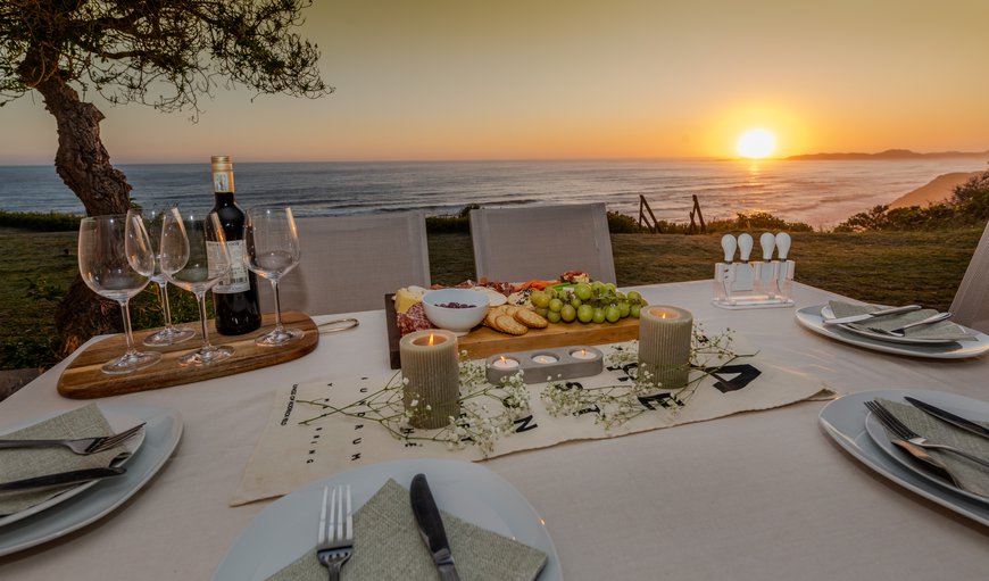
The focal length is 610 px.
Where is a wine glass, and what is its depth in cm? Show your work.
Pixel: (117, 274)
Endpoints: (108, 216), (133, 370)
Apparent size = √((133 − 108)² + (370 − 216)²) = 156 px
Real size ≈ 22.4 cm
Distance = focal length × real size / apparent size = 610 × 22.4 / 156 = 87.6 cm
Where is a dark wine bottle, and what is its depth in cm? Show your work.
Pixel: (239, 276)
Endpoints: (221, 156), (241, 333)
Apparent size = √((241 − 221)² + (333 − 156)²) = 178 px
Real size ≈ 31.0 cm
Distance = focal length × real size / apparent size = 610 × 31.0 / 178 = 106.2 cm
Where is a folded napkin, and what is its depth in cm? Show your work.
Pixel: (902, 321)
Endpoints: (831, 308), (978, 337)
Apparent size = √((978 − 831)² + (337 − 308)²) = 150 px
Real size ≈ 23.7 cm
Distance = focal length × real size / apparent size = 610 × 23.7 / 150 = 96.4 cm
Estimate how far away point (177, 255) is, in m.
0.919
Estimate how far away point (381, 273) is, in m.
1.507
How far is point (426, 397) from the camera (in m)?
0.723
